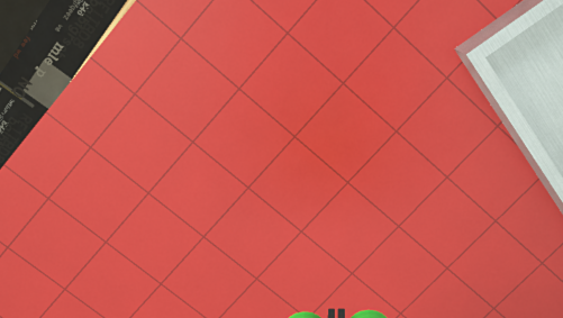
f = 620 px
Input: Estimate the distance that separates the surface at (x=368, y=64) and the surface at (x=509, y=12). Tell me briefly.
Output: Straight line: 5.3 centimeters.
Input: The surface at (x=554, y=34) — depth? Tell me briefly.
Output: 21.4 centimeters from the camera.
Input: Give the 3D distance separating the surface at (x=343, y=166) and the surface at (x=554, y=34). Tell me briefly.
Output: I get 9.0 centimeters.
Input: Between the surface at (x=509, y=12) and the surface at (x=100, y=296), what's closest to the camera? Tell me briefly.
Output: It looks like the surface at (x=509, y=12) is nearer.
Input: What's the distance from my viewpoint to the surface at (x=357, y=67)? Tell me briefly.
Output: The camera is 22.5 centimeters from the surface at (x=357, y=67).
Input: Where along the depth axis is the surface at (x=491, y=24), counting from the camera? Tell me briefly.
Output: The depth is 21.5 centimeters.
